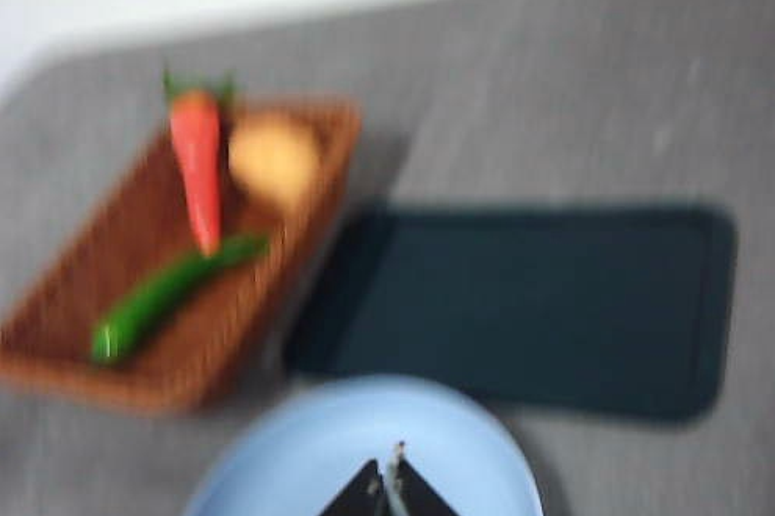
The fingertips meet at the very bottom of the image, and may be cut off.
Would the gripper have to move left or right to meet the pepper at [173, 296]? Left.
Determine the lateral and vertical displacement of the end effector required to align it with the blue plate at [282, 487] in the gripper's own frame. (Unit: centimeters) 6.3 cm to the left, then 16.1 cm down.
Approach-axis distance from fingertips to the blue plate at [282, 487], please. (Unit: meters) About 0.257 m.
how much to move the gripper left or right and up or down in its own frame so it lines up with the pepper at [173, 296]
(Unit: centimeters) 15.6 cm to the left, then 8.3 cm down.
